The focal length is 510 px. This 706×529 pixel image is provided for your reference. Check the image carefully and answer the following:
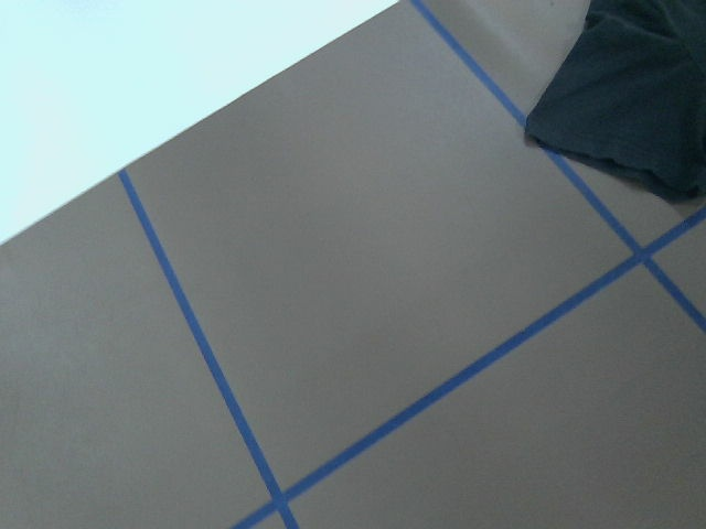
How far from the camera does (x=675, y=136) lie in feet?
1.673

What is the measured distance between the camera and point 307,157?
568 mm

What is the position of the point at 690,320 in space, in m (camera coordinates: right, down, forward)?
(0.301, 0.047, 0.457)

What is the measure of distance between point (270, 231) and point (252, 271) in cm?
4.7

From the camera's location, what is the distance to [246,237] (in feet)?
1.794

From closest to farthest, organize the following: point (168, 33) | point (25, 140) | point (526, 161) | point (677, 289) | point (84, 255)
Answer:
point (677, 289) → point (526, 161) → point (84, 255) → point (25, 140) → point (168, 33)

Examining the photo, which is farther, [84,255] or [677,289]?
[84,255]

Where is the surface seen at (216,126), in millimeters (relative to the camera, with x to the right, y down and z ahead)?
(-160, -165, 598)

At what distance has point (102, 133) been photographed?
67.3 centimetres

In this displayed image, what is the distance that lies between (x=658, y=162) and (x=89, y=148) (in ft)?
2.176

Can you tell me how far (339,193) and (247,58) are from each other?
30.1 cm

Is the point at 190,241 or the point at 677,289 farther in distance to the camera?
the point at 190,241

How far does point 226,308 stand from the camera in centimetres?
52.3

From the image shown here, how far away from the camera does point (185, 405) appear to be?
0.496m

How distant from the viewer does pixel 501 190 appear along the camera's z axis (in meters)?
0.523

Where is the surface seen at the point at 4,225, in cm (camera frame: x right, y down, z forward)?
(-43.3, -5.2, 63.5)

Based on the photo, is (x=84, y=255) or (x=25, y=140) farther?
(x=25, y=140)

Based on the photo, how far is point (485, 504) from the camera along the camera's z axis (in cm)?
43.2

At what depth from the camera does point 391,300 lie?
1.647ft

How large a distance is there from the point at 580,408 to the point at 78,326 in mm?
499

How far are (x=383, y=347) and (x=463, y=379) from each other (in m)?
0.079

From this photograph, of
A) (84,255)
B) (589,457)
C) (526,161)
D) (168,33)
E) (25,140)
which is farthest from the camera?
(168,33)

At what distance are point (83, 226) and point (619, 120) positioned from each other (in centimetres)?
59.0
